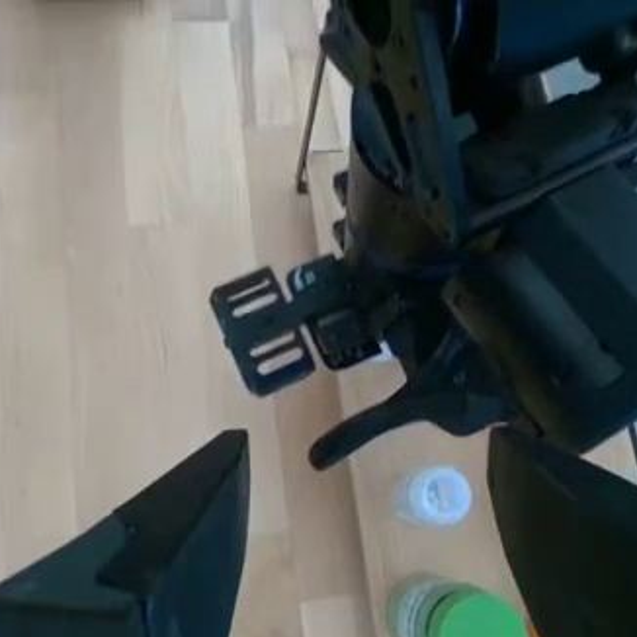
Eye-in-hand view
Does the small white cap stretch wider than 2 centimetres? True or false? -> true
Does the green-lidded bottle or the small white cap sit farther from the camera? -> the small white cap
